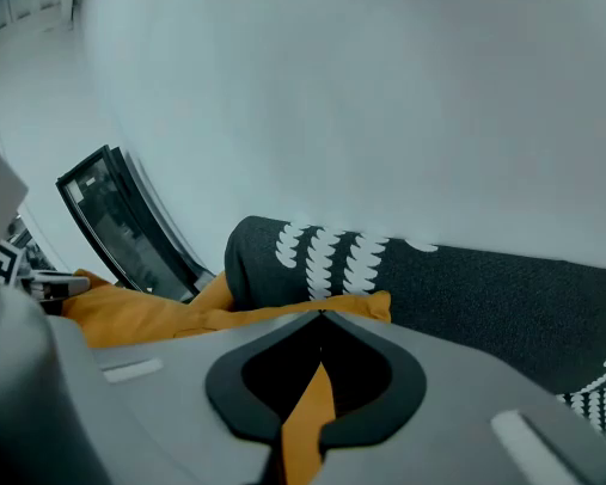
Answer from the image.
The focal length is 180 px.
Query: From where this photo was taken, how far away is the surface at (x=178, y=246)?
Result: 112.0 centimetres
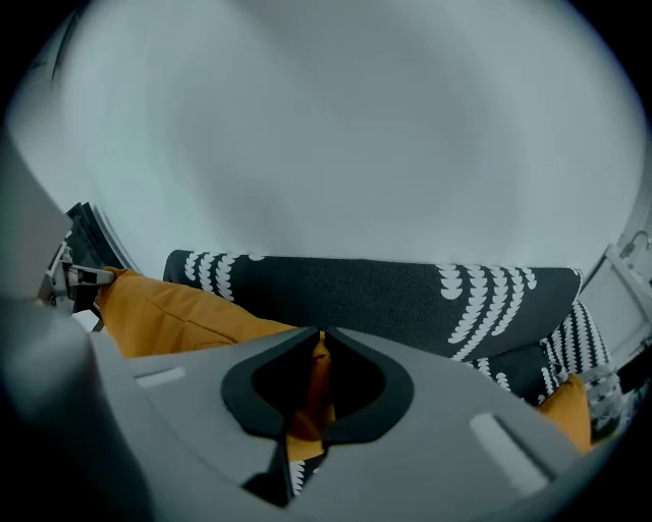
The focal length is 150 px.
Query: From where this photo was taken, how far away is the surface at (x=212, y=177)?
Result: 22.8 centimetres
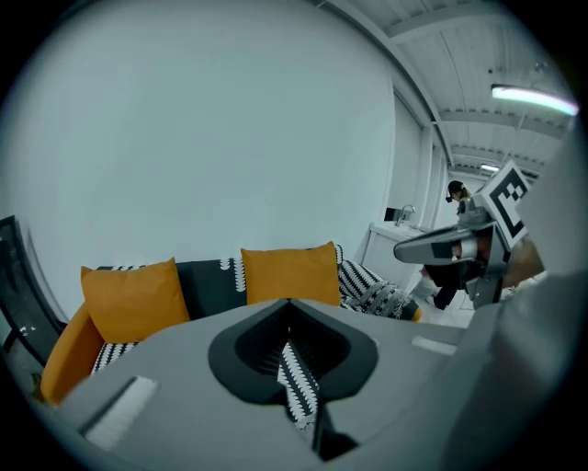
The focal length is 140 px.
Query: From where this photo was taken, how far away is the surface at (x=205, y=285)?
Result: 58.7 centimetres
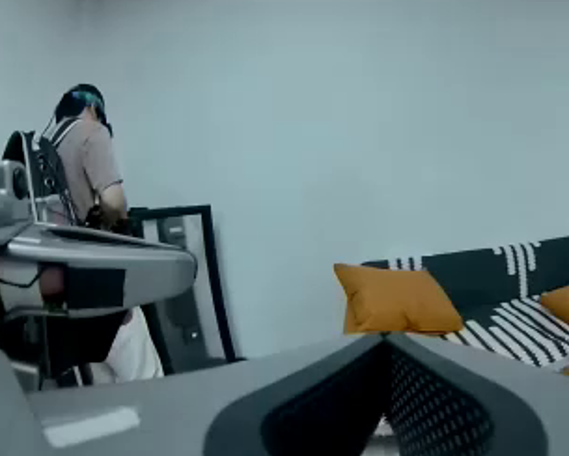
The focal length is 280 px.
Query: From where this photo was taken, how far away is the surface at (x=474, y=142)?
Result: 120.3 centimetres
